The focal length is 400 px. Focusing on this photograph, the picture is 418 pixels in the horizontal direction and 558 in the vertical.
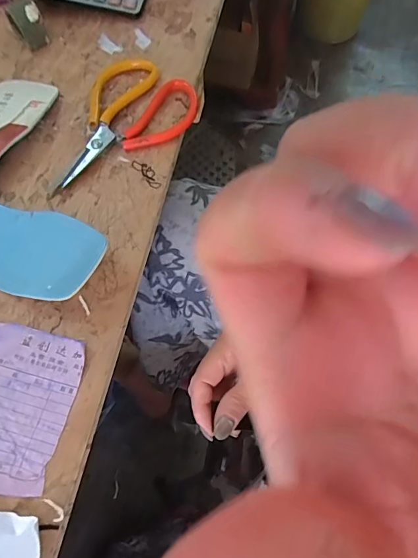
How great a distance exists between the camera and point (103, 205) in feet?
1.364

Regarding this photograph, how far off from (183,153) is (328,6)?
692mm

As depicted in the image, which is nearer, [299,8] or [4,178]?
[4,178]

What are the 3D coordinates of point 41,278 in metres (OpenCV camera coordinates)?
(-0.146, 0.000, 0.366)

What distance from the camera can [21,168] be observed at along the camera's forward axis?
432mm

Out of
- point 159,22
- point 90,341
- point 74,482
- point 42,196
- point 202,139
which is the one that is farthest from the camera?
point 202,139

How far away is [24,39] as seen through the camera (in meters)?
0.483

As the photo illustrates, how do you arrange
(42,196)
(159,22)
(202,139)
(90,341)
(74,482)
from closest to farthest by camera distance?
(74,482), (90,341), (42,196), (159,22), (202,139)

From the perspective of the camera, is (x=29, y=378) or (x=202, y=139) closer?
(x=29, y=378)

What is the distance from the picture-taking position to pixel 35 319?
376 mm

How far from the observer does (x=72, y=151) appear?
440mm

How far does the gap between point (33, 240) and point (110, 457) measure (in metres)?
0.714

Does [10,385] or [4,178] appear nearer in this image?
[10,385]

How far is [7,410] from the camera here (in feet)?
1.137

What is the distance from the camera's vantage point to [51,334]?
0.370 m

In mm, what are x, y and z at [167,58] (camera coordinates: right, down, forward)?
(-47, -256, 483)

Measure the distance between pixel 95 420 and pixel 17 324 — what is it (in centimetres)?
11.3

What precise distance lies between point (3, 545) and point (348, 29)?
1.640 metres

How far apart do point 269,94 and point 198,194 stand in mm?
902

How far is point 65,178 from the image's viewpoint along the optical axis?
42.1cm

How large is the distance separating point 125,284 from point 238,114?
108.9 cm

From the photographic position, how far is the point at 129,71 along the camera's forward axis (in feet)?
1.538

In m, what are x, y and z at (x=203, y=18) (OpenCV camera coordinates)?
(-0.005, -0.319, 0.505)
